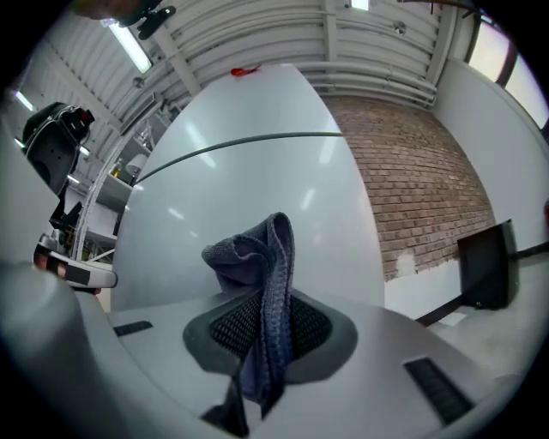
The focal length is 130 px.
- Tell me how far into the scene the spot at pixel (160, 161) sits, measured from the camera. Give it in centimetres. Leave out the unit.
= 24.6
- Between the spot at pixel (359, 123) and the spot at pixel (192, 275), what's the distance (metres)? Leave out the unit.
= 1.664
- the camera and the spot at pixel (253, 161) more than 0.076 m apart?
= Yes
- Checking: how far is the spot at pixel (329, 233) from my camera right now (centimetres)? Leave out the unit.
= 13.2
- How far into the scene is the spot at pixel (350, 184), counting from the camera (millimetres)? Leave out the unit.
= 147
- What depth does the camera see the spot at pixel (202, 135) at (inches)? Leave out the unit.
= 9.5
